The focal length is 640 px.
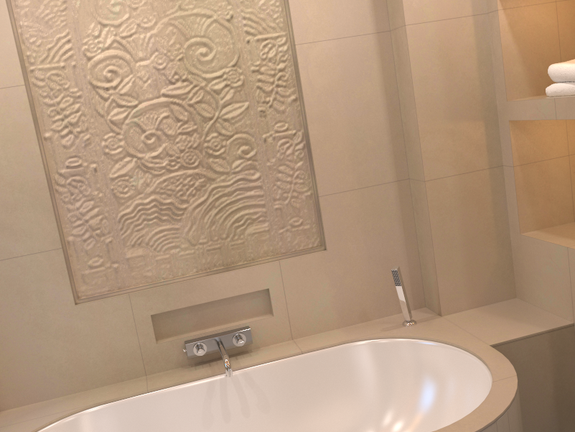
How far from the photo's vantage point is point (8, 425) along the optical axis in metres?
2.40

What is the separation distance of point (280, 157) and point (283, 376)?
0.91 metres

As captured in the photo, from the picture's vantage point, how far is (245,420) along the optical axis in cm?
254

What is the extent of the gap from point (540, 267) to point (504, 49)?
0.90 meters

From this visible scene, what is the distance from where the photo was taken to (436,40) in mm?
2607

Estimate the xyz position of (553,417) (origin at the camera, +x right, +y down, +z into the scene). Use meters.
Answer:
(1.05, 0.80, 2.53)

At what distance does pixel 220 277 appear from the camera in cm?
268

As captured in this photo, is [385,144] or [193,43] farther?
[385,144]

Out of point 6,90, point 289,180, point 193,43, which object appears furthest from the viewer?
point 289,180

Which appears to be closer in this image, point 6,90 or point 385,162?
point 6,90

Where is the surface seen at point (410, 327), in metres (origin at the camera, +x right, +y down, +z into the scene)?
(0.52, 0.47, 2.72)

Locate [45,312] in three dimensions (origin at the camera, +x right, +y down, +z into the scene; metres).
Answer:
(-0.96, 0.38, 2.52)

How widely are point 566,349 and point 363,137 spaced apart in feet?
3.86

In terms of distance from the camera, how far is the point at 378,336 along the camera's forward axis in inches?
106

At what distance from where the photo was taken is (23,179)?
2.44 m

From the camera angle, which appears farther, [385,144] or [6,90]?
[385,144]

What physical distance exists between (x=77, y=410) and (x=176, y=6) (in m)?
1.62

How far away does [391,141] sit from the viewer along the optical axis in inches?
109

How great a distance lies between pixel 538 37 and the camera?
263cm

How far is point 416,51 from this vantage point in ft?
8.51

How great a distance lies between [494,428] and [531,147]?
4.19 ft

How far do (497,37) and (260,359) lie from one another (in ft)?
5.38

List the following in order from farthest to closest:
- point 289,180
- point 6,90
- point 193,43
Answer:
point 289,180 > point 193,43 > point 6,90
